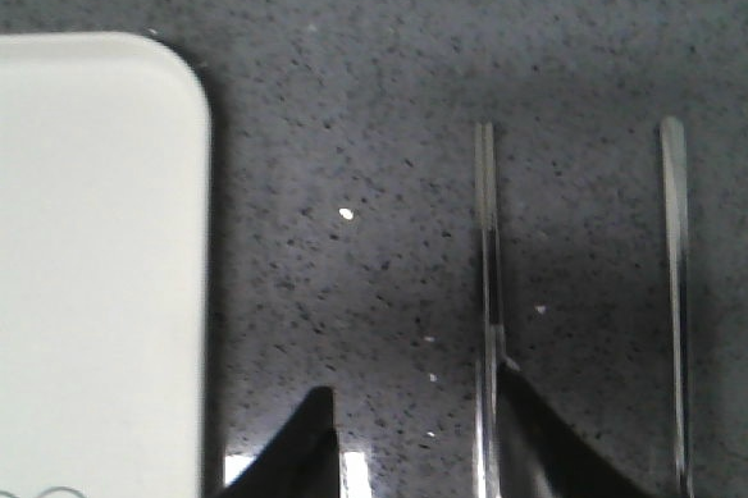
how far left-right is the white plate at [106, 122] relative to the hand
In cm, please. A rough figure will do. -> 11 to the left
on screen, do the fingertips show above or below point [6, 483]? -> Above
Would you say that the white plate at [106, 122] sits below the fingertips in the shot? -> No
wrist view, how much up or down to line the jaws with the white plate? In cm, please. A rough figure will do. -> 4 up
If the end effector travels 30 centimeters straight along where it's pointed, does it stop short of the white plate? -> No
